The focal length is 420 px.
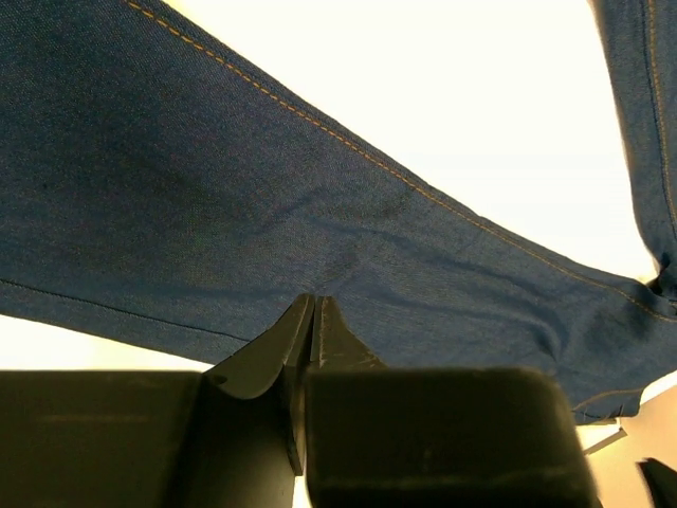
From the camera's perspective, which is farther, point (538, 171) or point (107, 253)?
point (538, 171)

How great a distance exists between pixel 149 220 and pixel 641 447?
0.97 meters

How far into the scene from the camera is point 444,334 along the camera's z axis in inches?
13.75

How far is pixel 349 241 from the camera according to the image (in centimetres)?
24.1

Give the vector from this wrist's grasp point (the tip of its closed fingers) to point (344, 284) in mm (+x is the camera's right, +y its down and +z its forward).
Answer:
(14, 0, 117)

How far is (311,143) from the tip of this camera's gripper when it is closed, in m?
0.08

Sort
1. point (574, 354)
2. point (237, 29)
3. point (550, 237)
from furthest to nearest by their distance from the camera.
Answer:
point (574, 354)
point (550, 237)
point (237, 29)

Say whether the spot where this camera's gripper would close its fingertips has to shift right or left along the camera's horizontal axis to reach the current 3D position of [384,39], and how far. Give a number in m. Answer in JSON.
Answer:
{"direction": "right", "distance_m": 0.027}

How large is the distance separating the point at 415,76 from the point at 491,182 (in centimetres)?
8.9

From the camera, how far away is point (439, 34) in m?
0.17

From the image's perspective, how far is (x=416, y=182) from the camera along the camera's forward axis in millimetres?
223

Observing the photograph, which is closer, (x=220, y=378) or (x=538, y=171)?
(x=220, y=378)

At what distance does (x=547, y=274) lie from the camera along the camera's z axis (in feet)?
1.07

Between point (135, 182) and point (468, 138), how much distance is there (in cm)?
16.2

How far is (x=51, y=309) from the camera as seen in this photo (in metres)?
0.22

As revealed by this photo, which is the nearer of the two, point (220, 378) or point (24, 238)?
point (220, 378)

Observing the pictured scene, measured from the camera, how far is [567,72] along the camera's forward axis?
20.0 centimetres

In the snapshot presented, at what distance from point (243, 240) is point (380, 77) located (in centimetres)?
10.5

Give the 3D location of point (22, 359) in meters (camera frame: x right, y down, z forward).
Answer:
(-0.178, 0.059, 0.238)

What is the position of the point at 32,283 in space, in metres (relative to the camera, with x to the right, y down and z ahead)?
(-0.147, 0.012, 0.203)

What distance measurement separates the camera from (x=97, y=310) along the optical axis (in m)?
0.23

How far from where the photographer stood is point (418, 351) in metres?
0.36

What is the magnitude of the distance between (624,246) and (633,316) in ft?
0.47

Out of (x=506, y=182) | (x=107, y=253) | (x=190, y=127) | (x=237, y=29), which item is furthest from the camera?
(x=506, y=182)

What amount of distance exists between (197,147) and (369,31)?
0.09 meters

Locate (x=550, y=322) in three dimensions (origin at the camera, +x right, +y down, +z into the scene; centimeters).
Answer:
(20.5, 6.0, 38.3)

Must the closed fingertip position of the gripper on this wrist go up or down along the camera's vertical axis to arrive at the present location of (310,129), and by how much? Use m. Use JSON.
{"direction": "up", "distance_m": 0.074}
